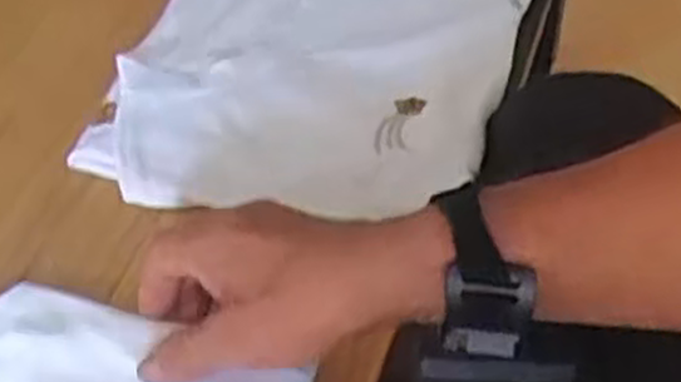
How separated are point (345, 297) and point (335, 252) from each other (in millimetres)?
19

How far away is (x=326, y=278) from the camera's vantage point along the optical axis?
0.418 metres

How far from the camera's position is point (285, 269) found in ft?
1.392

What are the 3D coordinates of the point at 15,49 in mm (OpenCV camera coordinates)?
(-215, -94, 673)

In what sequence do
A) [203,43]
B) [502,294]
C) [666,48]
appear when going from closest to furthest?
[502,294]
[203,43]
[666,48]

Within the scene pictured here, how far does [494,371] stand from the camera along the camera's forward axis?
17.04 inches

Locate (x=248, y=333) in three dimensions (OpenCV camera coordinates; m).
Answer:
(-0.038, 0.060, 0.425)

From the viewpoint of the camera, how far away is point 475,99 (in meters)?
0.610

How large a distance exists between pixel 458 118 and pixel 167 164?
0.172 meters

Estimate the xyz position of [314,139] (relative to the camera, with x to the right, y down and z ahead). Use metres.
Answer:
(-0.015, -0.031, 0.597)

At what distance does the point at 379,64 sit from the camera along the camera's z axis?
626 mm

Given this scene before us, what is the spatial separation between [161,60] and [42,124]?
98 mm

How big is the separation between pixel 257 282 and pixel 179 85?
0.218 meters

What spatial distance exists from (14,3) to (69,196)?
0.178 metres

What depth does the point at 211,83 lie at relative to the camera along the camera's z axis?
24.44 inches

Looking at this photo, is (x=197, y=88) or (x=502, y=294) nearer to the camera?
(x=502, y=294)

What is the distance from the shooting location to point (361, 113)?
604 mm

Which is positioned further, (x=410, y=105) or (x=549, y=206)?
(x=410, y=105)

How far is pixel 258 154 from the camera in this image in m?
0.595

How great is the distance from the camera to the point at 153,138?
59.1 centimetres

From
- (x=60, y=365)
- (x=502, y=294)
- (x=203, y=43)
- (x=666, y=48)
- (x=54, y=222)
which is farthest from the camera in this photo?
(x=666, y=48)

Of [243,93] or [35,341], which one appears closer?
[35,341]

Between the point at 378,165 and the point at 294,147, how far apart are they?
0.186 ft
